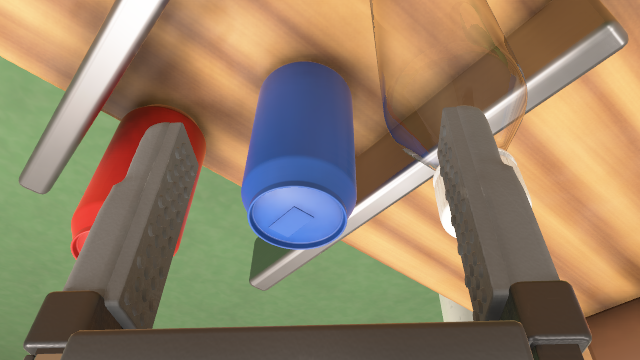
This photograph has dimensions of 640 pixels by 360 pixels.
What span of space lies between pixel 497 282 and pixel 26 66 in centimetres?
35.5

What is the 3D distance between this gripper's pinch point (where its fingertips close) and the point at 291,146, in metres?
0.120

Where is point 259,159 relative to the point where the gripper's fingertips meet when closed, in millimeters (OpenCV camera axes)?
(-31, 1, 123)

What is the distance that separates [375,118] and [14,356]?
9.681 feet

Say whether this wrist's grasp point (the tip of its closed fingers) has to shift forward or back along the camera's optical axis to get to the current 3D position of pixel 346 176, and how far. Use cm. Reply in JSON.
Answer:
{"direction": "forward", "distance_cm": 12.3}

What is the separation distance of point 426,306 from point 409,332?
2.134m

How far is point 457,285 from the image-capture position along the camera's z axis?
20.47 inches

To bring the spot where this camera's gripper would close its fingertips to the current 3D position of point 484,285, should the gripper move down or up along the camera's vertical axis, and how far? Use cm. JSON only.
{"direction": "down", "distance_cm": 3.2}

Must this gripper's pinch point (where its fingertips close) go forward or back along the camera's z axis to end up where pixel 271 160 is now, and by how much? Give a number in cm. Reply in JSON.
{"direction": "forward", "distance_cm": 11.6}

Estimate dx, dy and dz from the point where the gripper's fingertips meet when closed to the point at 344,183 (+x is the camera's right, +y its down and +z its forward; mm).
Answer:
(15, 14, 121)

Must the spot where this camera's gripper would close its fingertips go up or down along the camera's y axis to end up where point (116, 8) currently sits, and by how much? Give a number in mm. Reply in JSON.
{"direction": "up", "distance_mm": 76}

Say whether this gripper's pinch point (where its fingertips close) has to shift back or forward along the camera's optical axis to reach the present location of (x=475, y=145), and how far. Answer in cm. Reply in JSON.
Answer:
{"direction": "back", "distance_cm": 2.1}

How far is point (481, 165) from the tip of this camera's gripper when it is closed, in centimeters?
4.7

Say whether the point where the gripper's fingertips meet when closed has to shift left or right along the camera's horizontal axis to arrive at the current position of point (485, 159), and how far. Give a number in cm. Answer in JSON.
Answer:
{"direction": "right", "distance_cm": 3.9}

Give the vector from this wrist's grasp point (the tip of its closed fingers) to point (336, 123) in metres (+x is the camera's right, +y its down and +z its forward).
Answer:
(0.012, -0.021, 0.144)

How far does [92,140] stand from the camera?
1.417 metres

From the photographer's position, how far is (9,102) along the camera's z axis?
1321mm

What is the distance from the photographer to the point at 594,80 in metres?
0.328

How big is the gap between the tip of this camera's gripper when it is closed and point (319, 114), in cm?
14.4

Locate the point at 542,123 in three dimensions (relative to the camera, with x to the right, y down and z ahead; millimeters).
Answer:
(169, -43, 356)
